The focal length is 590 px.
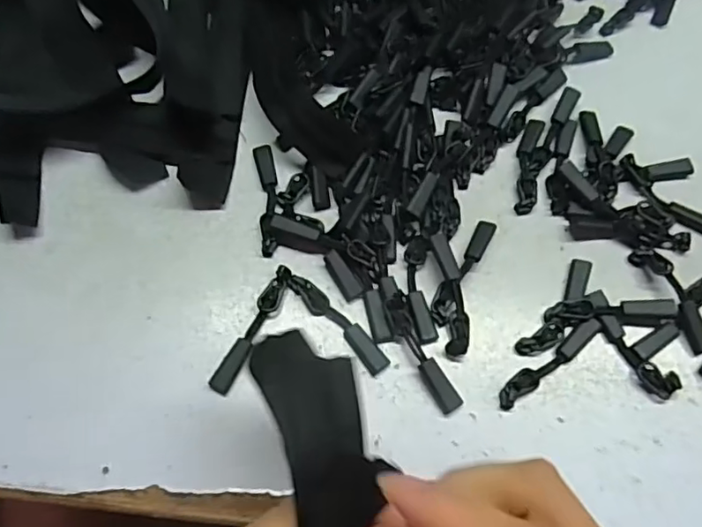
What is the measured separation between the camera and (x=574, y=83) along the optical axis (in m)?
0.322

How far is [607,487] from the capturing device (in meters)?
0.239

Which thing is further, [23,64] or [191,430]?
[23,64]

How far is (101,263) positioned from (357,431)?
0.154 m

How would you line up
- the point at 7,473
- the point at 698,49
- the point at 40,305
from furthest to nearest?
1. the point at 698,49
2. the point at 40,305
3. the point at 7,473

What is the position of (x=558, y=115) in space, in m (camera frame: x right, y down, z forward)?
(0.109, -0.078, 0.307)

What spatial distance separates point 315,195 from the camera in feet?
0.953

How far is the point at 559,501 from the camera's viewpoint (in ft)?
0.559

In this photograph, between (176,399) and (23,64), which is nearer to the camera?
(176,399)

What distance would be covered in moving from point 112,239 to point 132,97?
0.265 feet

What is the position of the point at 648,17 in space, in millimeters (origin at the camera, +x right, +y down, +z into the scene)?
(176, -145, 342)

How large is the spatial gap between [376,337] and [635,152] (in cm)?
16.8

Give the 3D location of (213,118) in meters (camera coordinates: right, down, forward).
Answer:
(-0.070, -0.074, 0.304)

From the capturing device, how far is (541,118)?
309 millimetres

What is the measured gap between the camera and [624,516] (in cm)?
23.4

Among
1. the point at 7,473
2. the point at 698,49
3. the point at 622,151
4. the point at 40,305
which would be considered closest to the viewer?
the point at 7,473

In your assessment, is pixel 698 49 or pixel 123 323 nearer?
pixel 123 323

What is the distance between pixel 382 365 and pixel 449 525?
0.103 meters

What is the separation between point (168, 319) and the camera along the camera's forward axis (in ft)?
0.890

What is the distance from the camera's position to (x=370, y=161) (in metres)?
0.296

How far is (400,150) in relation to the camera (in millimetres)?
290

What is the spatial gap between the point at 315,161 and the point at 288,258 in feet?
0.169

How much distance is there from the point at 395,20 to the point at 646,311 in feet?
0.652
